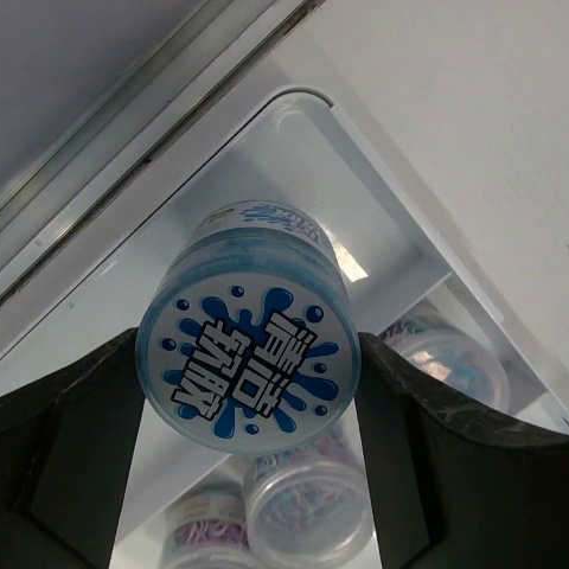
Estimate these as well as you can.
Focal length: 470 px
Looking at the picture, what's the actual width of the blue-lidded jar @ (248, 350) in m?
0.061
